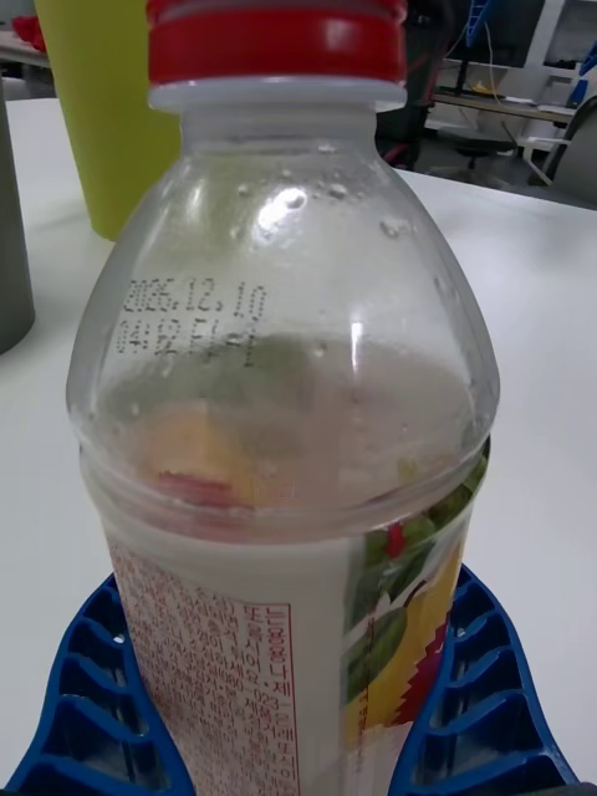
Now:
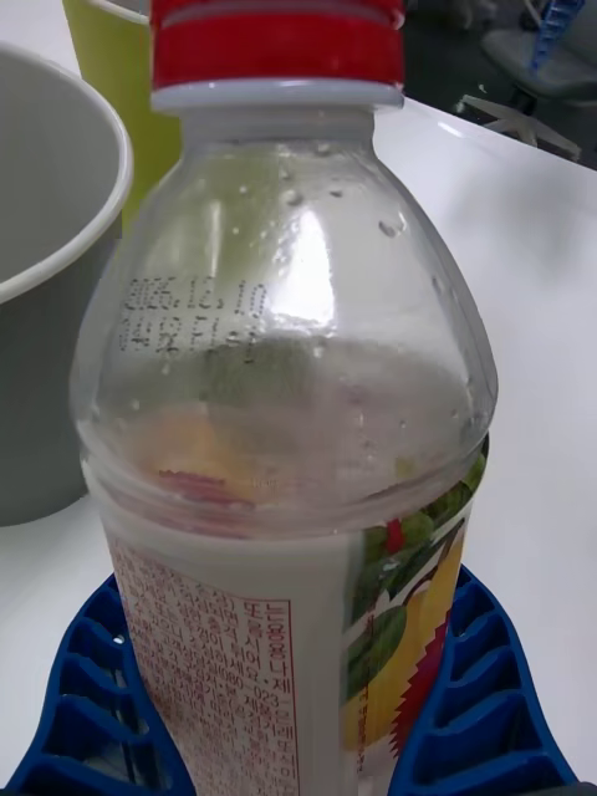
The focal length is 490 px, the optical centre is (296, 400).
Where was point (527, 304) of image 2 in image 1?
[515, 279]
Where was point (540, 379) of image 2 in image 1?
[529, 330]
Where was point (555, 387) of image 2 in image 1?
[549, 336]
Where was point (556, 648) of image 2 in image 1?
[558, 578]
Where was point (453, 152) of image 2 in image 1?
[438, 194]
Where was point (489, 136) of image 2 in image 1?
[477, 187]
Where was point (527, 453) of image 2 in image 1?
[513, 383]
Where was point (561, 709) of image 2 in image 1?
[568, 657]
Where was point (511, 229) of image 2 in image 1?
[498, 236]
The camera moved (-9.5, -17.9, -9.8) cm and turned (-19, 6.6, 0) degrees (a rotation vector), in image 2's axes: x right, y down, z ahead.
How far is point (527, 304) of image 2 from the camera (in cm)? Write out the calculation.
In image 1: (515, 279)
Lens distortion: small
Corrected for the turn = (515, 279) rotated by (19, -6.6, 0) degrees = (477, 95)
Shift in y = 95 - 304 = -209 px
Pixels from centre = 95 - 400 = -305 px
Depth = (focal length * move down - pixels from centre * move ahead) / shift = (490 * (-17.9) - (-305) * (-9.8)) / (-209) = (-8771 - 2989) / (-209) = -11760 / (-209) = 56.3 cm
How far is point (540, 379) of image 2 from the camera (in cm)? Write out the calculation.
In image 1: (529, 330)
Lens distortion: small
Corrected for the turn = (529, 330) rotated by (19, -6.6, 0) degrees = (484, 157)
Shift in y = 157 - 379 = -222 px
Pixels from centre = 157 - 400 = -243 px
Depth = (focal length * move down - pixels from centre * move ahead) / shift = (490 * (-17.9) - (-243) * (-9.8)) / (-222) = (-8771 - 2381.4) / (-222) = -11152.4 / (-222) = 50.2 cm
